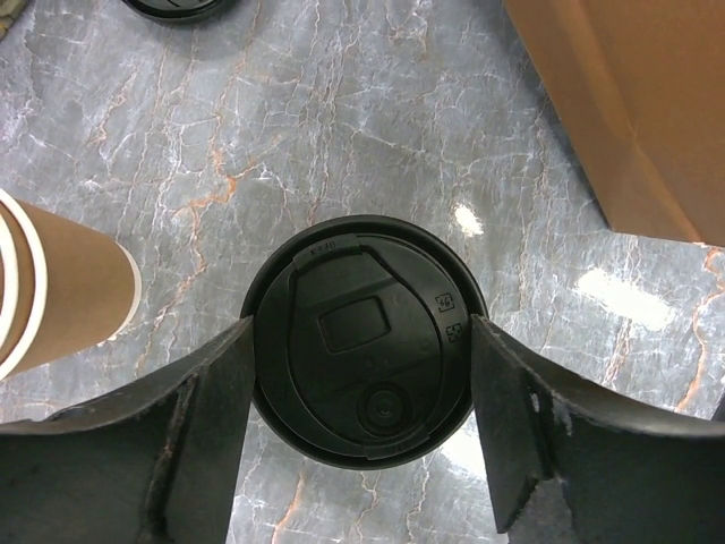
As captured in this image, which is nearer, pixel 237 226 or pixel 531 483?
pixel 531 483

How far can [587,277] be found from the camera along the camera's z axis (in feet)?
0.802

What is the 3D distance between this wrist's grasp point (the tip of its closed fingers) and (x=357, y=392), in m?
0.021

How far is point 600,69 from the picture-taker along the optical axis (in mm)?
180

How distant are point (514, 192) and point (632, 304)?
0.090m

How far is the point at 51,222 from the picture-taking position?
18.3cm

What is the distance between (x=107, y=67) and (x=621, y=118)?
0.907ft

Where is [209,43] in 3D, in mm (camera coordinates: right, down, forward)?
(-93, -134, 257)

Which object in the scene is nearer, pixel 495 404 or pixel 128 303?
pixel 495 404

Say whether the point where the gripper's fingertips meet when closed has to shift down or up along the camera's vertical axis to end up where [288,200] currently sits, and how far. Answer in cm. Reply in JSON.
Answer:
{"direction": "up", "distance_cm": 6.0}

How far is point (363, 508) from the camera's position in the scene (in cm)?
24.3

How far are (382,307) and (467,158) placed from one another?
140 mm

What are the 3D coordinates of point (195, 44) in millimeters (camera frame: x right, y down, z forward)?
(-102, -134, 257)

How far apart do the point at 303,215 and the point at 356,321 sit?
123mm

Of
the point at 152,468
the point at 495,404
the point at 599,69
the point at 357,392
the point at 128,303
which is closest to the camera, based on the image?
the point at 152,468

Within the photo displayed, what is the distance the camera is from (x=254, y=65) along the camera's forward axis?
255mm

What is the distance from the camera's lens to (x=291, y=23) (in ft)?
0.839

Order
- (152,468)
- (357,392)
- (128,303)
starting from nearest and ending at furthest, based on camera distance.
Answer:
(152,468), (357,392), (128,303)

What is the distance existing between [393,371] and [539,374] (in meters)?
0.057

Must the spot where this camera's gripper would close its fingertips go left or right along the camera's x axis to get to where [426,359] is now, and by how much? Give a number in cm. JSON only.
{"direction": "right", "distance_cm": 2.0}

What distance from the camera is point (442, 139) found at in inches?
9.85

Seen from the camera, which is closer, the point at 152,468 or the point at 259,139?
the point at 152,468

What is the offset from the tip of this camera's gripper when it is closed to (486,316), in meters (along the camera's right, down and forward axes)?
(0.042, -0.004, 0.002)

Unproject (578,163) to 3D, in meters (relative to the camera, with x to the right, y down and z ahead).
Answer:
(0.117, -0.062, 0.248)

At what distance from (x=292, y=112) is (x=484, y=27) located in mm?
120

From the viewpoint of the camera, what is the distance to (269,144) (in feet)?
0.831

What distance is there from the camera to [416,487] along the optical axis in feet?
0.797
